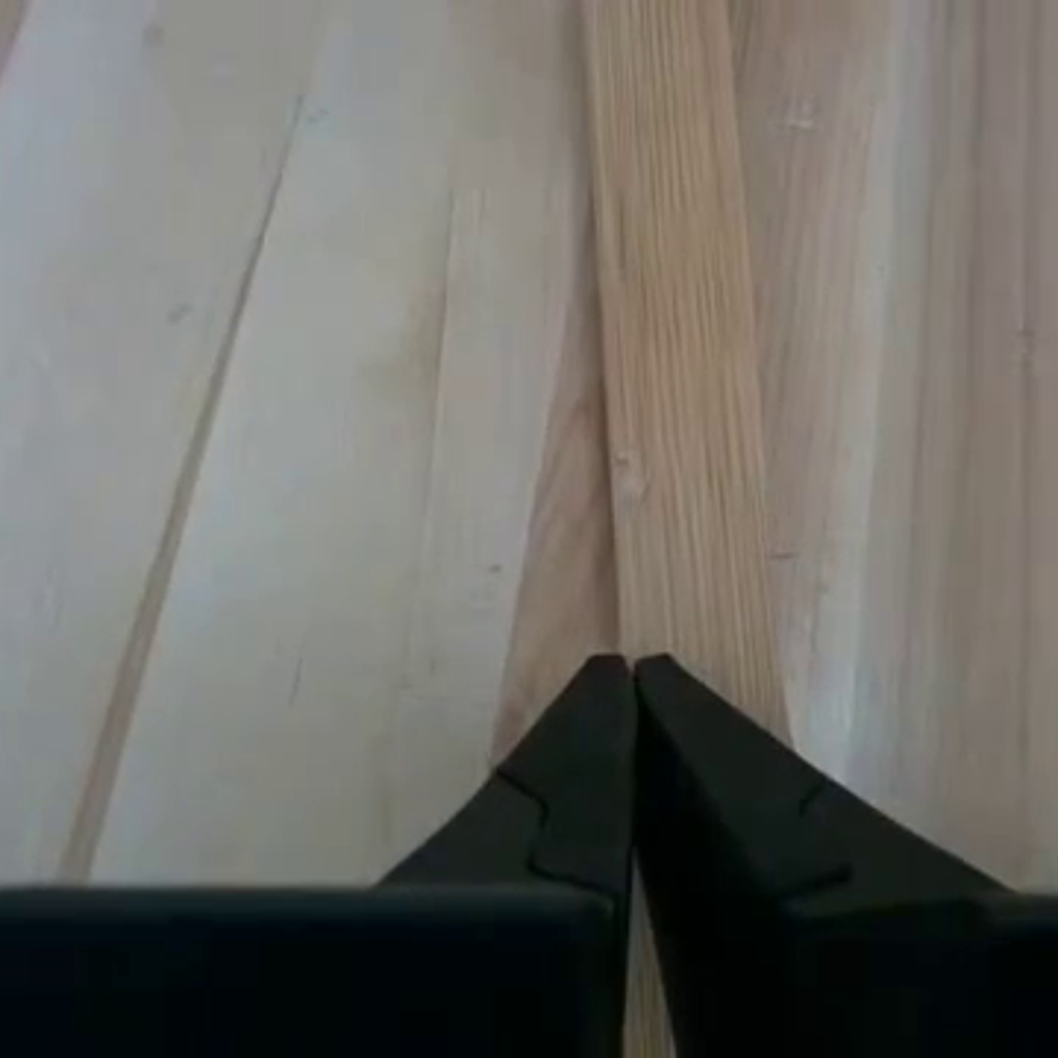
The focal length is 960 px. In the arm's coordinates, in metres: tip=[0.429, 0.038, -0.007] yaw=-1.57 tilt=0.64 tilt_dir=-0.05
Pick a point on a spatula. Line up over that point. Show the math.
Spatula: at (674, 442)
Spot straight below the gripper: (631, 698)
Gap right in the picture ~ 0.005 m
Gap up in the picture ~ 0.029 m
Picture right, in the arm's axes = (cos(yaw), sin(yaw)) = (cos(-1.57), sin(-1.57)) = (0.001, -1.000)
Picture up, in the arm's axes = (-sin(yaw), cos(yaw)) = (1.000, 0.001)
Move = gap right * picture right + gap up * picture up = 0.005 * (0.001, -1.000) + 0.029 * (1.000, 0.001) = (0.029, -0.005) m
Goal = tip + move = (0.429, 0.038) + (0.029, -0.005) = (0.458, 0.033) m
Distance to move = sqrt(0.029**2 + (-0.005)**2) = 0.029 m
Lined up before the move (within 0.02 m)? 0.029 >= 0.02, so no
